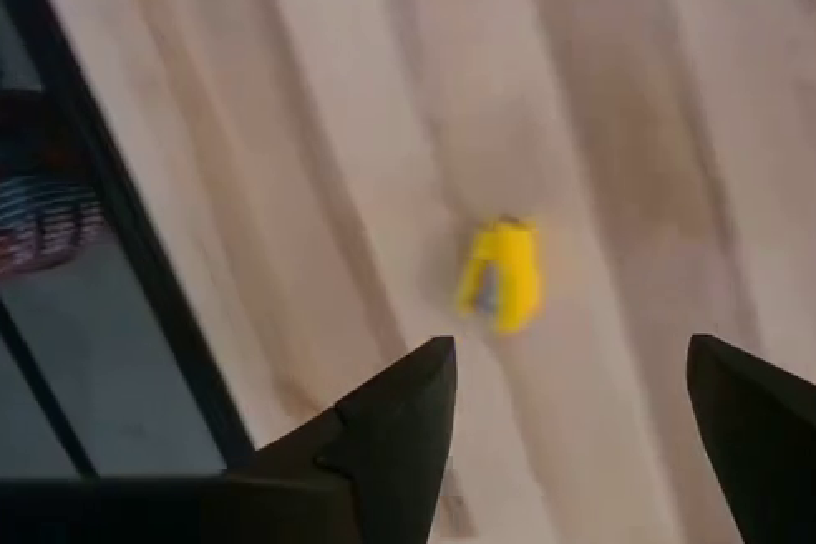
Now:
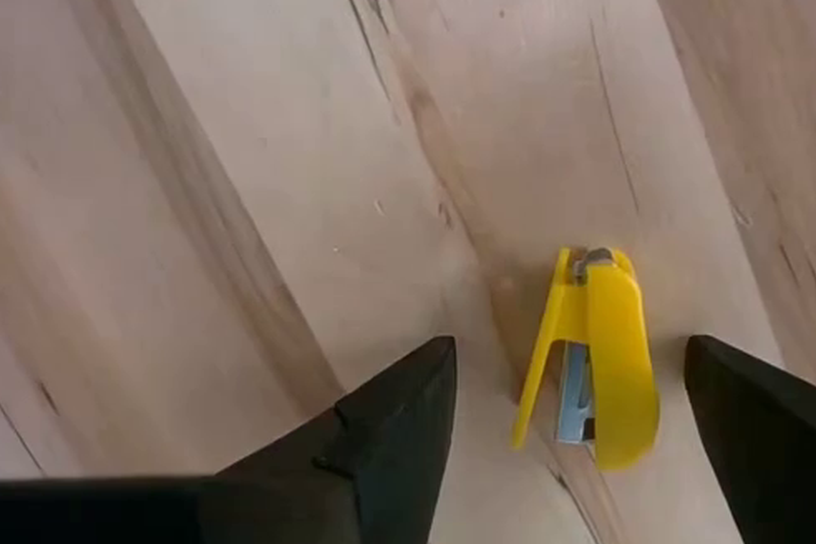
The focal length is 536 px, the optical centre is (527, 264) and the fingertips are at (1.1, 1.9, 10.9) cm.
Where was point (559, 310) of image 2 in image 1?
[484, 245]
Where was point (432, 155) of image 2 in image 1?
[439, 159]
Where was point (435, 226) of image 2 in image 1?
[436, 196]
